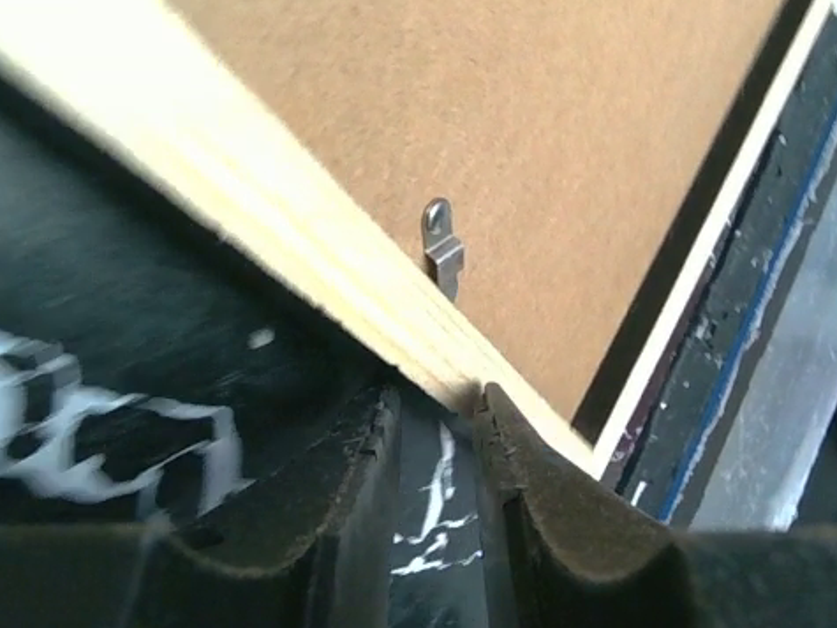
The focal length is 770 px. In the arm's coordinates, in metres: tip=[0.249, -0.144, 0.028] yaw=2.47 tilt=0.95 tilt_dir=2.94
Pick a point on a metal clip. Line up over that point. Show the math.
Metal clip: pixel (439, 242)
Going straight down, the gripper lands at: (431, 394)
Error right in the image ≈ 0.013 m
Error up in the image ≈ 0.026 m
Image right, in the arm's axes = (cos(yaw), sin(yaw)) = (cos(2.47), sin(2.47)) = (-0.783, 0.622)
Image up, in the arm's axes = (-sin(yaw), cos(yaw)) = (-0.622, -0.783)
Move = error right * image right + error up * image up = 0.013 * (-0.783, 0.622) + 0.026 * (-0.622, -0.783) = (-0.026, -0.012) m
Goal = tip + move = (0.249, -0.144) + (-0.026, -0.012) = (0.223, -0.156) m
Length of the move = sqrt((-0.026)^2 + (-0.012)^2) = 0.029 m
Lined up already (within 0.02 m)? 0.029 >= 0.02, so no
